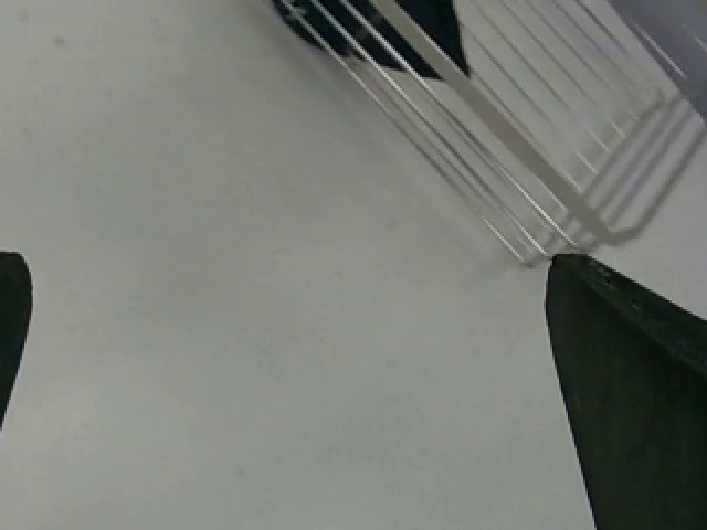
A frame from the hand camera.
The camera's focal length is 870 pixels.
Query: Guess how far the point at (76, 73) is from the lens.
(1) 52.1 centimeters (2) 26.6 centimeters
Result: 1
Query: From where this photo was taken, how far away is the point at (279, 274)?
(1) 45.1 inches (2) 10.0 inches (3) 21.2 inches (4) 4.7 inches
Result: 3
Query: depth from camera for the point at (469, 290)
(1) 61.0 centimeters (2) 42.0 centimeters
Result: 1
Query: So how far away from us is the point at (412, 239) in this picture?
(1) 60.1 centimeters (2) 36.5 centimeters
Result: 1
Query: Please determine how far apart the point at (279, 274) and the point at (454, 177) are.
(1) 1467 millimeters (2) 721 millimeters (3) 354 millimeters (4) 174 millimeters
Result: 4
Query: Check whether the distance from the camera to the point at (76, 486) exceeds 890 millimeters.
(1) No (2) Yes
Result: 1
